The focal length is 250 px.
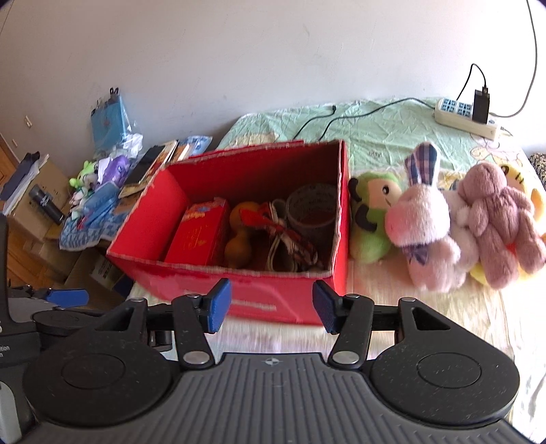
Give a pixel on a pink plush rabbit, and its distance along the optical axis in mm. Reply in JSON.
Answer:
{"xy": [427, 229], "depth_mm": 218}

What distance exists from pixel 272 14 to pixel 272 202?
0.50 m

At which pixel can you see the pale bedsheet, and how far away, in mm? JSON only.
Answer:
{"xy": [455, 304], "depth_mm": 240}

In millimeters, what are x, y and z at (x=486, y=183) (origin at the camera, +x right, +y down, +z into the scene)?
(240, -43, 211)

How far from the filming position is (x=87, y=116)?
863mm

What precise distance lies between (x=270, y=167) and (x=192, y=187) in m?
0.15

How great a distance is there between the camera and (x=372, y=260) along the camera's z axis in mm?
300

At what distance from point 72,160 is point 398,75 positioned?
1653mm

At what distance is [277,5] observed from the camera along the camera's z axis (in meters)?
0.46

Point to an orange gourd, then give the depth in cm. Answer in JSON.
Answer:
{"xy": [241, 235], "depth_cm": 36.1}

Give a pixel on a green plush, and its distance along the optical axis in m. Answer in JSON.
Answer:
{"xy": [372, 211], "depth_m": 0.291}

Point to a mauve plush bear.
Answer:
(502, 218)

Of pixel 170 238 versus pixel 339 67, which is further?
pixel 339 67

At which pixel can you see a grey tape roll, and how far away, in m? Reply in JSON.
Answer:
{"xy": [312, 210], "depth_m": 0.392}

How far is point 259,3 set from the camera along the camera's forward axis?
0.46 m

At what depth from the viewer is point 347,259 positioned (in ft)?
1.03

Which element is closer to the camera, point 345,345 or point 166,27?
point 345,345

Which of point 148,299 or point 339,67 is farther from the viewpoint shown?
point 339,67

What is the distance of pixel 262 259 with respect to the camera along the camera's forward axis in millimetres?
363

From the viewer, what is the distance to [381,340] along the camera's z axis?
24.1 cm

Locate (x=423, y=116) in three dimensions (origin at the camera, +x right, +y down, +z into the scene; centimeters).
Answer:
(35.8, -25.1, 49.7)

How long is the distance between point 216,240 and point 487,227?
1.164ft

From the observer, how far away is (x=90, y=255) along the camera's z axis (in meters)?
1.10
